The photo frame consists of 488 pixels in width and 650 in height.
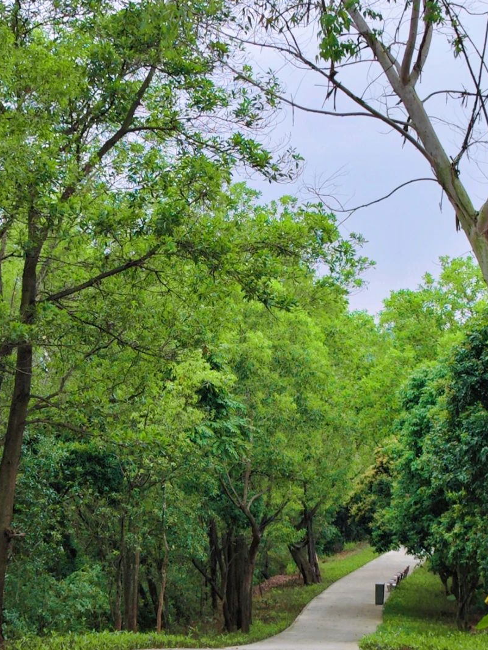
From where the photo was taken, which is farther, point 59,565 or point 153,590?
point 153,590

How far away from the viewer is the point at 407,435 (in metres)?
25.4

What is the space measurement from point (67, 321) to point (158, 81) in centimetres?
400

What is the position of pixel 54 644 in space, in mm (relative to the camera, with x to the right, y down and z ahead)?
(-2431, 4094, 11918)

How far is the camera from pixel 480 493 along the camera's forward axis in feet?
58.2

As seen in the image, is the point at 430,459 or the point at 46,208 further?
the point at 430,459

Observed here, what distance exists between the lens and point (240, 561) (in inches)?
1112

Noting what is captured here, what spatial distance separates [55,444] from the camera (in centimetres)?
1915

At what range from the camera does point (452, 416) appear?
18.9m

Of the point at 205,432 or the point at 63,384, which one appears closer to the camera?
the point at 63,384

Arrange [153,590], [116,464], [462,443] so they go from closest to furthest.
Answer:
[462,443] < [116,464] < [153,590]

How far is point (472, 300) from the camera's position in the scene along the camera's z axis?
43906 mm

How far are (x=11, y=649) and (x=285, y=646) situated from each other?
10436 mm

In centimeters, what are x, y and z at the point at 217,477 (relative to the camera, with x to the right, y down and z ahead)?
(-71, 404, 2463)

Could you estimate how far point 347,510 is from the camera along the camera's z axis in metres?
52.9

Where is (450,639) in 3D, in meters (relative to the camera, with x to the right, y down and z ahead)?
(3.26, 4.97, 14.67)

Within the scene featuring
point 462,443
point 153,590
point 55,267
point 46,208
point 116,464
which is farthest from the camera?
point 153,590

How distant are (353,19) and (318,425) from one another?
18122mm

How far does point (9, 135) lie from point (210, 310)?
192 inches

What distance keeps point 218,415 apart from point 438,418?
493cm

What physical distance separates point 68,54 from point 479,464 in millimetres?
10556

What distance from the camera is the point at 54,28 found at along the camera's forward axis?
544 inches

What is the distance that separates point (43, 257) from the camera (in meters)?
13.8
